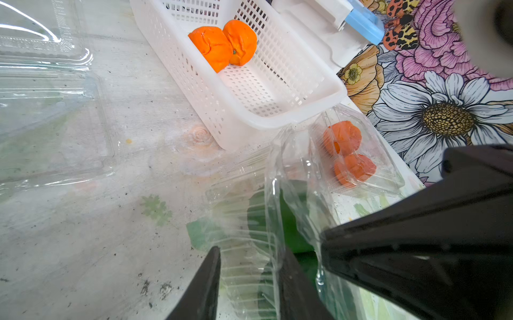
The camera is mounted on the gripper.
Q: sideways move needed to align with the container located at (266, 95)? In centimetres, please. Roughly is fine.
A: Roughly 3 centimetres to the right for the container located at (266, 95).
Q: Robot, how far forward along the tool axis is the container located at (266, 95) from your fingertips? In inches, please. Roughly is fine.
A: I'd say 12 inches.
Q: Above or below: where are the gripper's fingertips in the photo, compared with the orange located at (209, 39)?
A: The gripper's fingertips appear below the orange located at (209, 39) in the photo.
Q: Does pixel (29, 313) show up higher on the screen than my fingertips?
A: No.
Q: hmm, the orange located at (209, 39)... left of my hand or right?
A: For the orange located at (209, 39), it's left.
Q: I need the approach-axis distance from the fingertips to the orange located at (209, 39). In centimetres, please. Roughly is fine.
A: That'd be 25 centimetres.
